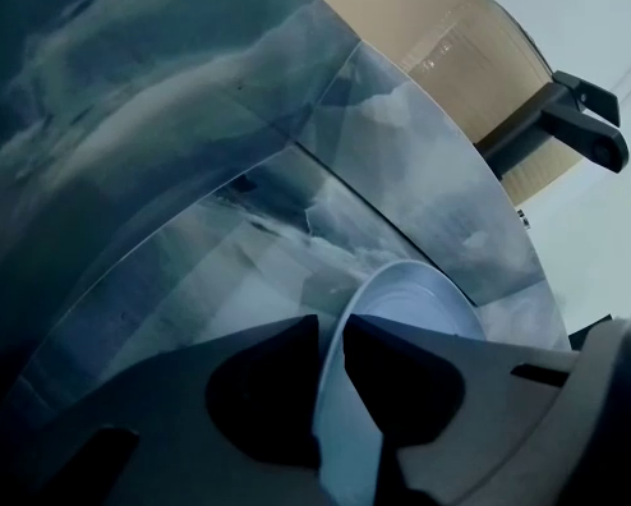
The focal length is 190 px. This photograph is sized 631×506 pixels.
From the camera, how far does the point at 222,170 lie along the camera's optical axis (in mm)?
109

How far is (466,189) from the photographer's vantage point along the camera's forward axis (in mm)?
159

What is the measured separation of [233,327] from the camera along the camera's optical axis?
92 mm

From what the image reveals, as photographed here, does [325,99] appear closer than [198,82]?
No

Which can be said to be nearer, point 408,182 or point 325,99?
point 325,99

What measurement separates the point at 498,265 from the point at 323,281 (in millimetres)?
251

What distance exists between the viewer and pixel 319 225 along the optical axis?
0.160 m

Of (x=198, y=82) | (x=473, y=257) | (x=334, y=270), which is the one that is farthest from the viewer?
(x=473, y=257)

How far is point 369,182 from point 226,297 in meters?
0.178

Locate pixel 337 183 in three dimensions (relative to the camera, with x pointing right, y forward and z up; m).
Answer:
(0.025, 0.209, 0.079)

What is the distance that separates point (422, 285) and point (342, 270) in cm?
8.2

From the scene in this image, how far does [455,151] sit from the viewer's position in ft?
0.454

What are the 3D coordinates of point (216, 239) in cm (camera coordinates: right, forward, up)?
(-5.8, 10.7, 0.7)

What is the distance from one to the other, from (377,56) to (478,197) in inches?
6.69

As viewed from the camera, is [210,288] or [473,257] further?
[473,257]

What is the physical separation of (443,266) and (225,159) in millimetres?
284

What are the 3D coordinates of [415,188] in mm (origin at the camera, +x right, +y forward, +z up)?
(107, 182, 67)

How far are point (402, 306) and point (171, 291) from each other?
0.167m

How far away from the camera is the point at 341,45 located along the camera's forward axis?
0.293 ft

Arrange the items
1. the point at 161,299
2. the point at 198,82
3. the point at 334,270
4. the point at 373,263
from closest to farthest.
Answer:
the point at 198,82
the point at 161,299
the point at 334,270
the point at 373,263

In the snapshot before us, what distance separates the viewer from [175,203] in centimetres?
8.8

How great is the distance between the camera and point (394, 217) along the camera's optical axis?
219mm

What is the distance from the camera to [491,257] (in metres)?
0.200
